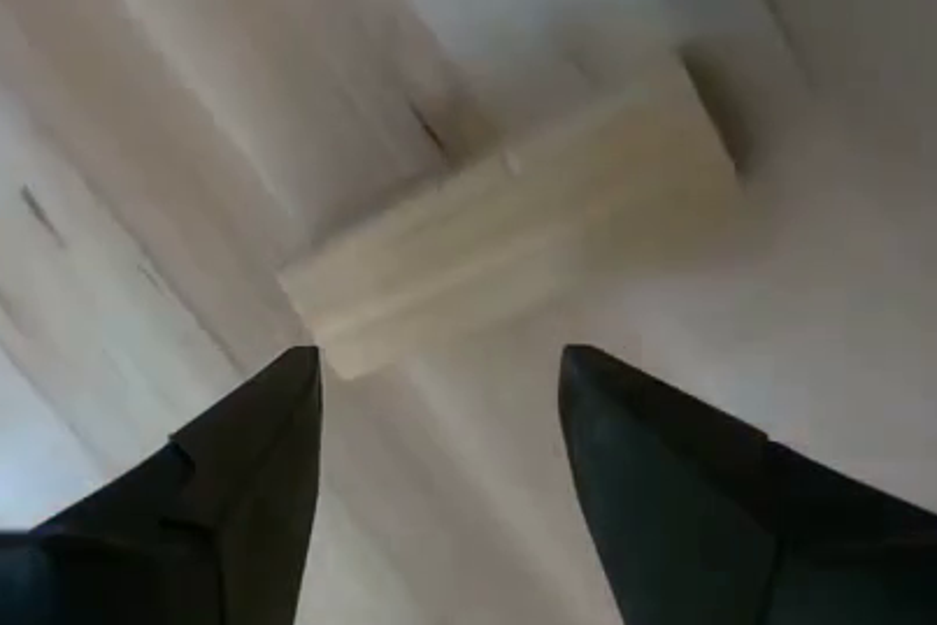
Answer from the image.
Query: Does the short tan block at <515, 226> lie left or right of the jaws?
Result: right
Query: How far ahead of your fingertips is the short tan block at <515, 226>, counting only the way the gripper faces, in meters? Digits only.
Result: 0.016
